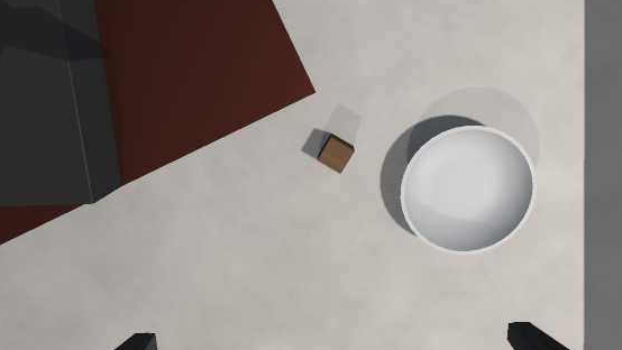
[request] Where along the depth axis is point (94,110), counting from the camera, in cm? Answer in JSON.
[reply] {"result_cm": 34.1}
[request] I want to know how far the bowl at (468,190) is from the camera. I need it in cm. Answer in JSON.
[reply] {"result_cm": 36.4}
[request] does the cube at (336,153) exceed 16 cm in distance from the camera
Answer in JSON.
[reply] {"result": true}
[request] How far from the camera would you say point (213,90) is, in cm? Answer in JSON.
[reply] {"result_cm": 35.8}
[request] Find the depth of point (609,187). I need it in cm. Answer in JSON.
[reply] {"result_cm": 36.3}
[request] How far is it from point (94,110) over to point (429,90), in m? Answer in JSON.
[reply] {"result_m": 0.250}
